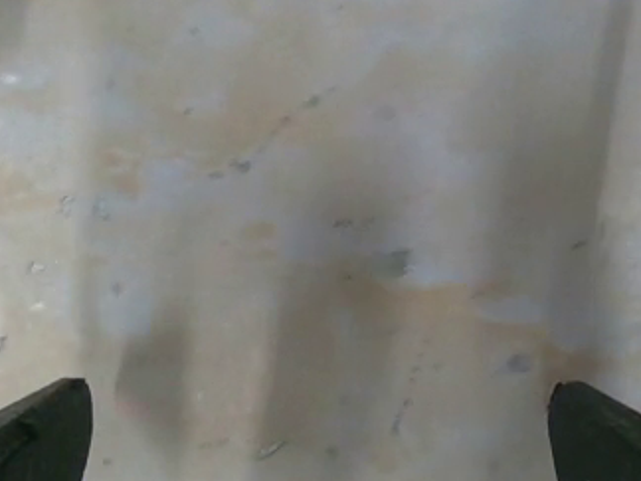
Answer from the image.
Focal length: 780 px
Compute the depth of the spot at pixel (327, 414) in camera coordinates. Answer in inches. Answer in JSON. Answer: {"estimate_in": 6}
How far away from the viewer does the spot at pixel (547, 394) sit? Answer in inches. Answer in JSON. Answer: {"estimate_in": 6}
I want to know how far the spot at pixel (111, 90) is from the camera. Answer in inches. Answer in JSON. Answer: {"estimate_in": 6}
